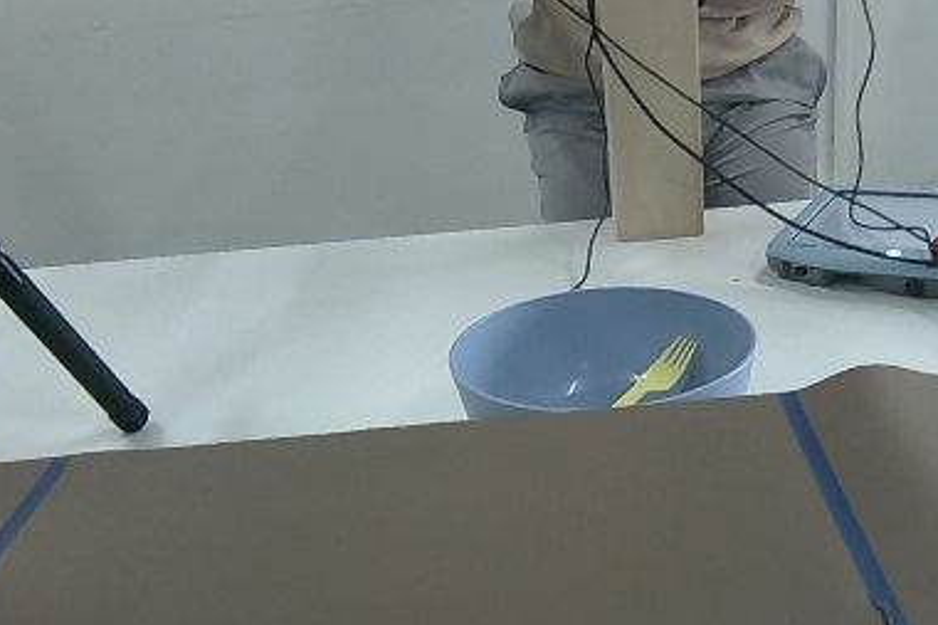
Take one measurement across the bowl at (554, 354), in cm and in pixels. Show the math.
Real span ≈ 19.6 cm
Edges: (449, 362), (754, 333)
Span in the image = √((754 − 449)² + (362 − 333)²) = 306 px
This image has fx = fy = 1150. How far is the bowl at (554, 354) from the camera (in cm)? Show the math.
Depth = focal length × real span / span in the image = 1150 × 19.6 / 306 = 73.7 cm
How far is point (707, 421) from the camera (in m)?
0.61
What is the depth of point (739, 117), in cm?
147.5
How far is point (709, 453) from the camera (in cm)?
57.9
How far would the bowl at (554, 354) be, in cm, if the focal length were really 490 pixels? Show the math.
Depth = focal length × real span / span in the image = 490 × 19.6 / 306 = 31.4 cm
